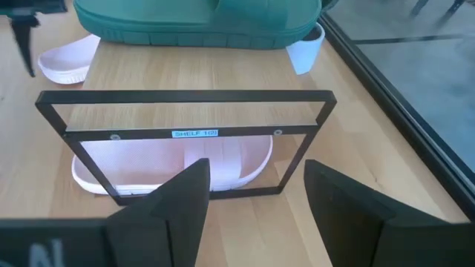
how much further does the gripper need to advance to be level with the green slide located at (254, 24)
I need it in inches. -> 6.5 in
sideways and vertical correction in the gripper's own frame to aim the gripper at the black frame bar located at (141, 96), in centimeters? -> left by 7.2 cm; up by 2.3 cm
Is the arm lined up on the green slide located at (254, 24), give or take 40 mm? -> no
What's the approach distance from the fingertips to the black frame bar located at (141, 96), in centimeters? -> 5.8 cm
